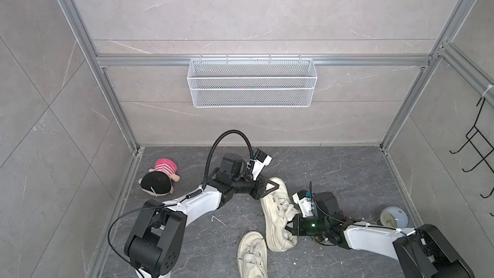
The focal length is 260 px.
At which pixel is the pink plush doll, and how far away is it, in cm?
(160, 179), 100.1 cm
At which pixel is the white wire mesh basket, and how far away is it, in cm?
(208, 87), 95.6 cm
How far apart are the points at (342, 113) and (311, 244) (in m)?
0.570
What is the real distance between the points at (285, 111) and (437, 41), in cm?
57.5
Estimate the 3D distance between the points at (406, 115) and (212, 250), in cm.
96.3
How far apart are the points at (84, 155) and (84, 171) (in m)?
0.059
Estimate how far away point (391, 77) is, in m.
1.009
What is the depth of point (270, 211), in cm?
86.3
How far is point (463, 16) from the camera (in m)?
0.820
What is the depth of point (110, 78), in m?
1.007
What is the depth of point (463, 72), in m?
0.799
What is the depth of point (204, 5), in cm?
80.9
